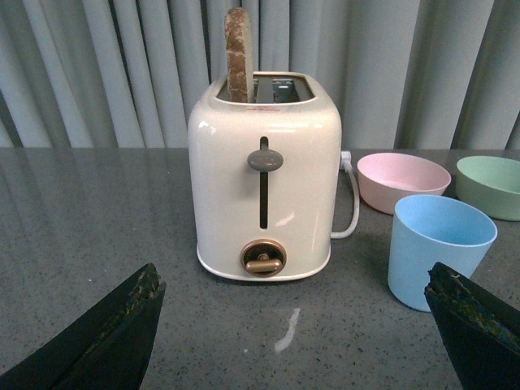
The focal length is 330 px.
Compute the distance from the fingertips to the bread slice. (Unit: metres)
Estimated at 0.253 metres.
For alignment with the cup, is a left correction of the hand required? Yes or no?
no
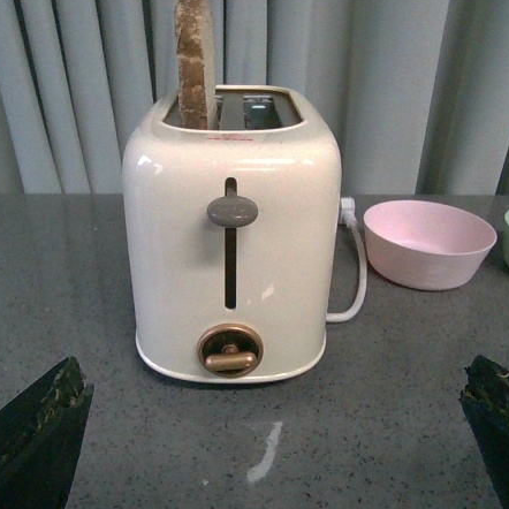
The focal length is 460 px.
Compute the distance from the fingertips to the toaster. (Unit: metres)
Estimated at 0.126 metres.
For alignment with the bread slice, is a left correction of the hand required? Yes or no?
yes
